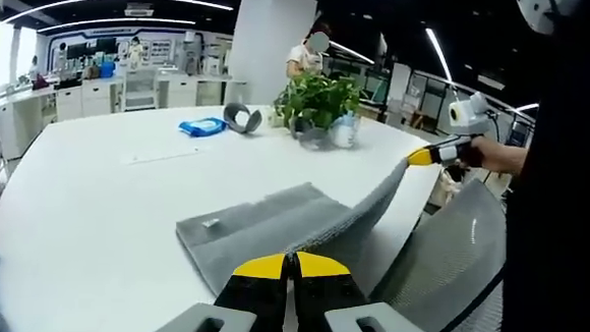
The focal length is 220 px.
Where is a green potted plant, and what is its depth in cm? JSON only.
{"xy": [311, 101], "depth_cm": 86.2}
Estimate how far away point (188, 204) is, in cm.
37.9
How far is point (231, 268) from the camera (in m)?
0.272
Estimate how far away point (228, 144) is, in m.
0.705
